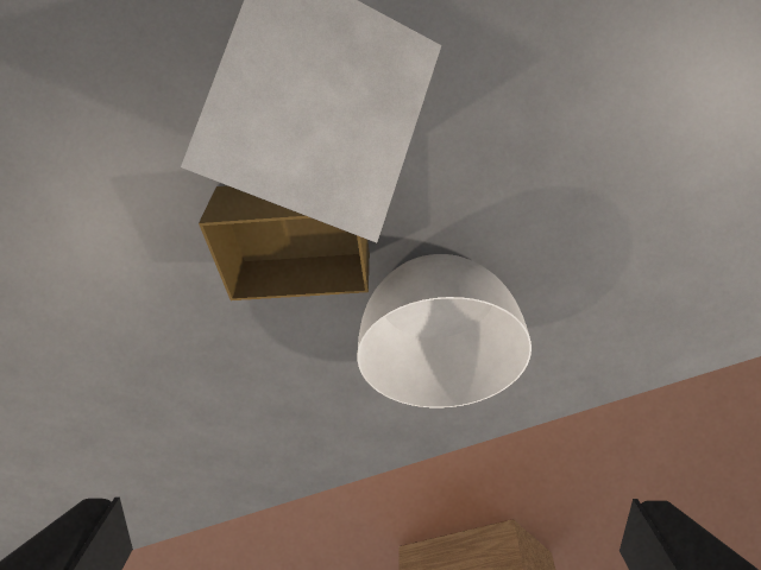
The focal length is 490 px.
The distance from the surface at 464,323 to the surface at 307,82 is 0.26 m.
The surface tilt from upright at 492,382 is 2 degrees.
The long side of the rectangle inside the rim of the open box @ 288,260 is 0.10 m.
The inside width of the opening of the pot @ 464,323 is 0.13 m.
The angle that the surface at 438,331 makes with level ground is 1 degree.
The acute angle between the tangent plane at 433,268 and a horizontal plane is 78 degrees.
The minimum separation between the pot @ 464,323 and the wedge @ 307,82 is 0.07 m.
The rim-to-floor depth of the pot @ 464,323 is 0.06 m.
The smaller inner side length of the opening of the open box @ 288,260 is 0.07 m.
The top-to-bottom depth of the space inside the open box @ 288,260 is 0.04 m.
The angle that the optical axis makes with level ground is 48 degrees.
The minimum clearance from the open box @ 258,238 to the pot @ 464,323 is 0.01 m.
